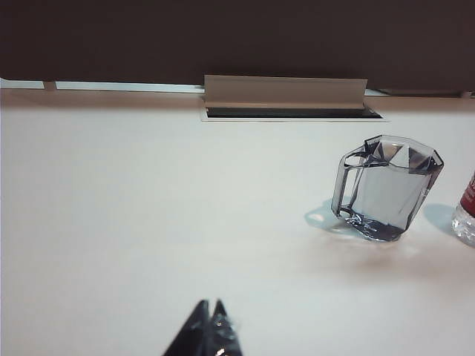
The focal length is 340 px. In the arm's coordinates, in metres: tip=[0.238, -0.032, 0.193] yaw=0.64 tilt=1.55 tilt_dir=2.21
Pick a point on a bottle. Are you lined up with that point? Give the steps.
Bottle: at (464, 214)
Where the gripper would land, going straight down: below the picture
Gap right in the picture ≈ 0.278 m
Gap up in the picture ≈ 0.266 m
Picture right, in the arm's axes = (cos(yaw), sin(yaw)) = (cos(0.64), sin(0.64)) = (0.802, 0.597)
Picture up, in the arm's axes = (-sin(yaw), cos(yaw)) = (-0.597, 0.802)
Move = gap right × picture right + gap up × picture up = 0.278 × (0.802, 0.597) + 0.266 × (-0.597, 0.802) = (0.064, 0.379) m
New position = tip + move = (0.238, -0.032) + (0.064, 0.379) = (0.302, 0.347) m
Length of the move = √(0.064² + 0.379²) = 0.384 m
Lined up (within 0.02 m)? 0.384 ≥ 0.02, so no
